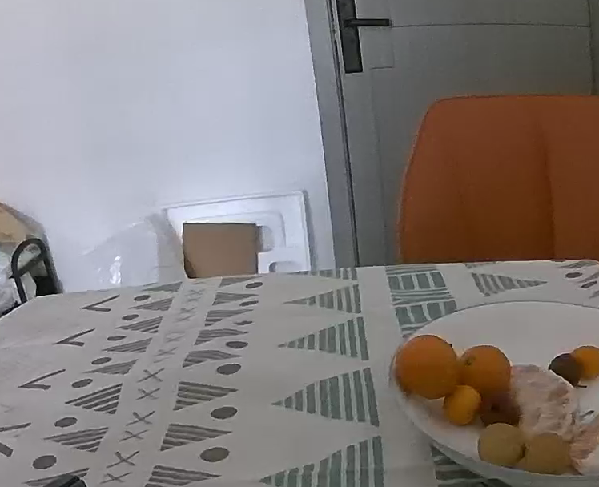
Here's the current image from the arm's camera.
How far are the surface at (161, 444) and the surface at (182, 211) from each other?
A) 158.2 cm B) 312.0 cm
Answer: A) 158.2 cm
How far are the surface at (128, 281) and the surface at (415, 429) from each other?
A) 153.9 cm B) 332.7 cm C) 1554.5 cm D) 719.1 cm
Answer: A) 153.9 cm
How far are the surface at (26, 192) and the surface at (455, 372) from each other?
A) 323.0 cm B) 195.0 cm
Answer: B) 195.0 cm
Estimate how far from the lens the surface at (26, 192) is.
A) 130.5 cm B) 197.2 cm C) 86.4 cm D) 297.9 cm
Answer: B) 197.2 cm
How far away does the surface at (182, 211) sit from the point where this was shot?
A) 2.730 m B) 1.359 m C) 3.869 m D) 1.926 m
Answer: D) 1.926 m
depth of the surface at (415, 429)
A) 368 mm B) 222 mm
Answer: A) 368 mm
